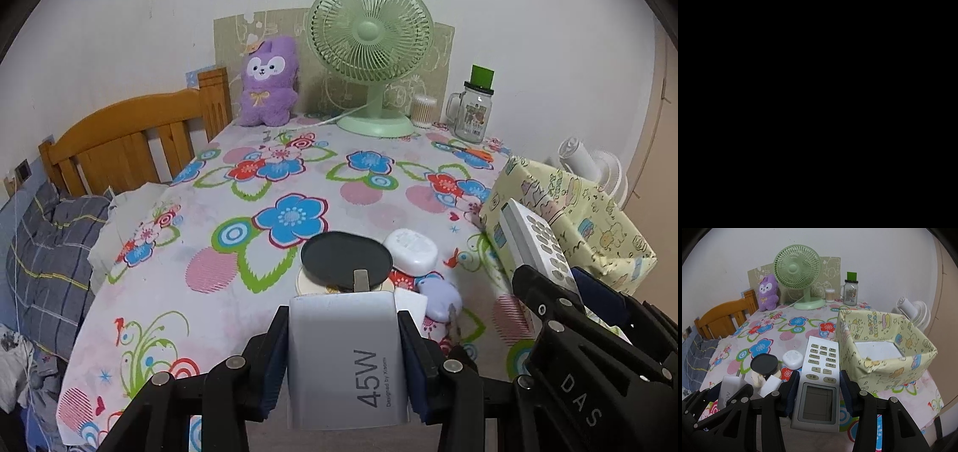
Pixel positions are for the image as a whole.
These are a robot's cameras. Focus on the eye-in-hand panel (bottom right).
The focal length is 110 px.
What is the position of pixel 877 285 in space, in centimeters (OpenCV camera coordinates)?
(39.2, -40.9, 55.4)

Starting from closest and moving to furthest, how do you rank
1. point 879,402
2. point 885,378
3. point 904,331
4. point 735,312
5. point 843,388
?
point 879,402 < point 843,388 < point 885,378 < point 904,331 < point 735,312

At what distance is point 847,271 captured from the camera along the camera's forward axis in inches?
20.02

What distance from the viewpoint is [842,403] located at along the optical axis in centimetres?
16.4

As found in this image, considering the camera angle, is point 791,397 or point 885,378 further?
point 885,378

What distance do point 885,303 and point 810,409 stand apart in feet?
2.735

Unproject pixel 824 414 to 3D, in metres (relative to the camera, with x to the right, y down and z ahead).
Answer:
(0.005, 0.062, 0.082)

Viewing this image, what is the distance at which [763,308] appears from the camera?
0.527m

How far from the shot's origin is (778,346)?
0.290m

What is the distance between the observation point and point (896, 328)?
238 mm

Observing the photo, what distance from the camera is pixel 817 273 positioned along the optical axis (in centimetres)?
36.1

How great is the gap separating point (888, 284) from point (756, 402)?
0.863 m

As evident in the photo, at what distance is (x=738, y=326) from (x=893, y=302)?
4.012 feet

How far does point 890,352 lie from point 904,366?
14.7cm

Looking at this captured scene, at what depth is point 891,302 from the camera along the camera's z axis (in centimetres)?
62.4

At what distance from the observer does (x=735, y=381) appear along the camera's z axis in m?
0.102

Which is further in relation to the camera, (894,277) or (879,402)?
(894,277)
